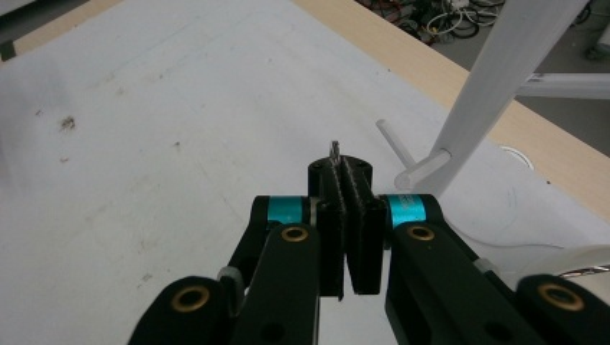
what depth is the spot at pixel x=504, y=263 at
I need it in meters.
0.257 m
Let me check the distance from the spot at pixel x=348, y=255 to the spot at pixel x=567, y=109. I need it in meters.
1.418 m
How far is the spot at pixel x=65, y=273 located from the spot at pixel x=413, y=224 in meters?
0.350 m
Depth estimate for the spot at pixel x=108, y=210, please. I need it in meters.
0.324 m
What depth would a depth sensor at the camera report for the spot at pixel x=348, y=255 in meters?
0.091 m
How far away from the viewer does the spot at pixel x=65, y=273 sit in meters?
0.299 m
